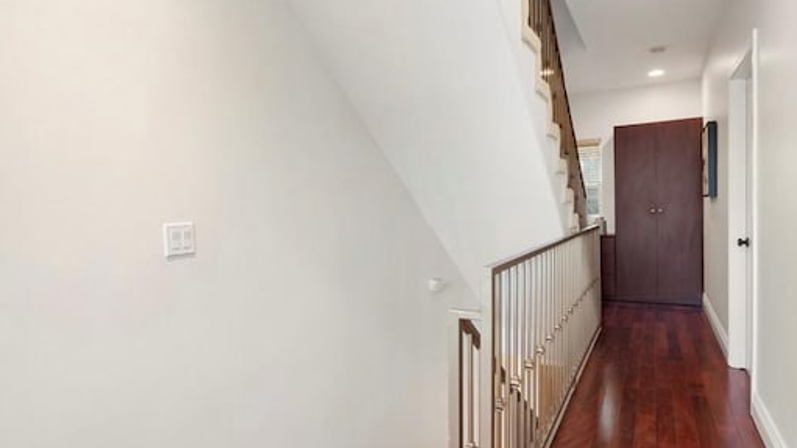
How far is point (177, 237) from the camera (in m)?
1.812
